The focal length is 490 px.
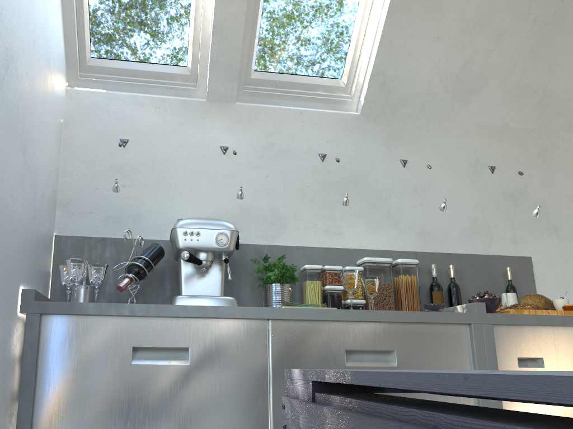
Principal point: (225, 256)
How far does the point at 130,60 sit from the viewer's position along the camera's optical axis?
2947 millimetres

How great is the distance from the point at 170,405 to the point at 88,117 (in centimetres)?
172

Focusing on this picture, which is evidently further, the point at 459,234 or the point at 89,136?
the point at 459,234

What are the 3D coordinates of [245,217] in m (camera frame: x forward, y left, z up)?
(2.83, -0.11, 0.22)

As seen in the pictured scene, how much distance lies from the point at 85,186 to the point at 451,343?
6.67 feet

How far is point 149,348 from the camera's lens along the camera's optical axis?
211cm

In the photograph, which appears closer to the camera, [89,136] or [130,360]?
[130,360]

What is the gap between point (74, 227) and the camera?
2.67 meters

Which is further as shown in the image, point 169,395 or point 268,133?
point 268,133

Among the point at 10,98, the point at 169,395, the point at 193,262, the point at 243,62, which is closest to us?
the point at 10,98

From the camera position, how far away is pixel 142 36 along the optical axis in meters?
2.88

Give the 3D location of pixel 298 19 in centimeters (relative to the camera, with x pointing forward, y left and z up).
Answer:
(290, -44, 141)

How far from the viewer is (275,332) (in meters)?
2.15

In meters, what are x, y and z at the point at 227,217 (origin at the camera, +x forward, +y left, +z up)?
(2.81, -0.01, 0.22)

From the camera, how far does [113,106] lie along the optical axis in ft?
9.37

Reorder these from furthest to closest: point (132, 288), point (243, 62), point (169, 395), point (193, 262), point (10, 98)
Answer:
point (243, 62)
point (132, 288)
point (193, 262)
point (169, 395)
point (10, 98)

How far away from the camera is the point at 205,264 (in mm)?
2393

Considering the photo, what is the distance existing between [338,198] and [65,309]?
1728 millimetres

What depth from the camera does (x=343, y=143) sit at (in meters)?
3.03

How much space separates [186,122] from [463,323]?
1.84m

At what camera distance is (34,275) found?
2.23 m

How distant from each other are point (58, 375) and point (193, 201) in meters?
1.25

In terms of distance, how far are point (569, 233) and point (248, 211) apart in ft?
6.87
